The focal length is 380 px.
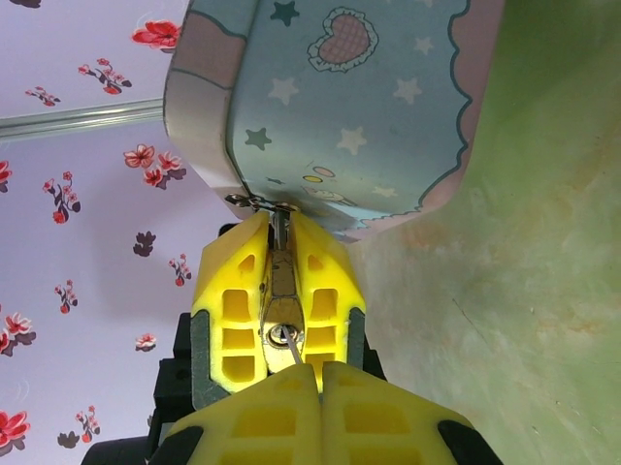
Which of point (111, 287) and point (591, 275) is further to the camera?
point (111, 287)

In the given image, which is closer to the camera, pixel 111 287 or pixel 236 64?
pixel 236 64

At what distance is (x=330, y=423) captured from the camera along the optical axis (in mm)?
64

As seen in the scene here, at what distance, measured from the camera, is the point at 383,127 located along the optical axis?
0.086 m

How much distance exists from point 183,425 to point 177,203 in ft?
2.741

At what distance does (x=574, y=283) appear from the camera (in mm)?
126

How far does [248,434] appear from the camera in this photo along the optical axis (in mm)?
73

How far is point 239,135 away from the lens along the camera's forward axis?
0.300ft

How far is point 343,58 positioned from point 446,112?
0.086 ft

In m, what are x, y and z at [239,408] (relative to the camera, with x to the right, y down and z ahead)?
(-0.014, 0.033, 0.070)

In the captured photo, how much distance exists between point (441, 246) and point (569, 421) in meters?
0.111

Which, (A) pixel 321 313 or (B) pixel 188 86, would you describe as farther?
(A) pixel 321 313

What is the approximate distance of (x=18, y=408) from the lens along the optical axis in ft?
2.522

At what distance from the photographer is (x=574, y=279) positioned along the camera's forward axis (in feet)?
0.414

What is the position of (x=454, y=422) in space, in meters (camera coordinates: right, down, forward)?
(0.024, 0.032, 0.063)

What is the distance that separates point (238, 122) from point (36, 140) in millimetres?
985

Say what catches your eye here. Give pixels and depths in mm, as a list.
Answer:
- pale blue cartoon tin (369, 116): 85 mm
- brass padlock (282, 310): 106 mm
- thin grey key (295, 356): 108 mm

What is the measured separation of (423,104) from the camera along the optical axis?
0.277ft
